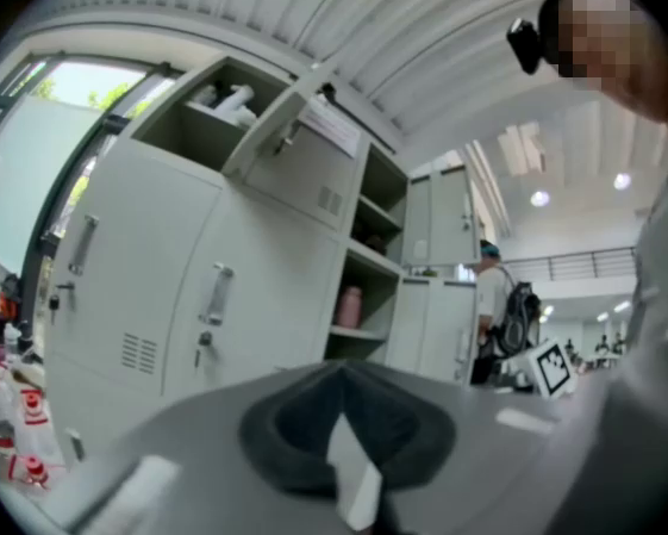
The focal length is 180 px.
closer one (the spot at 226,288, the spot at 374,282) - the spot at 226,288
closer one (the spot at 328,159, the spot at 232,298) - the spot at 232,298
closer one (the spot at 429,268, the spot at 413,367) - the spot at 413,367
real distance the spot at 328,159 to the spot at 428,231 - 0.42 m
the spot at 428,231 depth (from camera) - 0.59 m
point-to-point distance the spot at 374,282–the spot at 413,367 - 0.37 m
Euclidean distance the spot at 226,288 to the spot at 232,298 - 0.02 m
